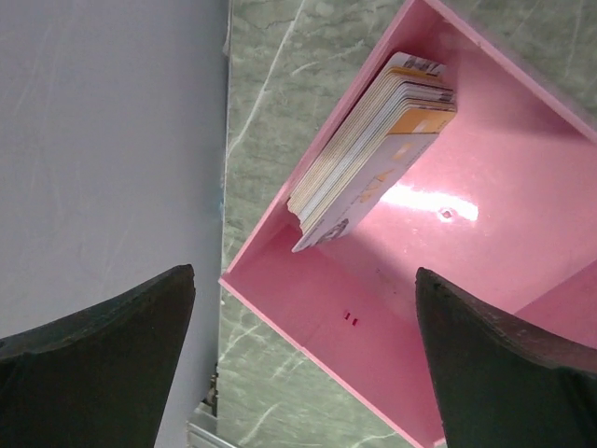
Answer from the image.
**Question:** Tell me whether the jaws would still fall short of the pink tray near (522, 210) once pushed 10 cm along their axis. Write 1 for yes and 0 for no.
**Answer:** 0

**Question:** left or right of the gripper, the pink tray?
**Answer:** Right.

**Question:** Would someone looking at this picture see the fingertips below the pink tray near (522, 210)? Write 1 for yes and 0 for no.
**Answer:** 1.

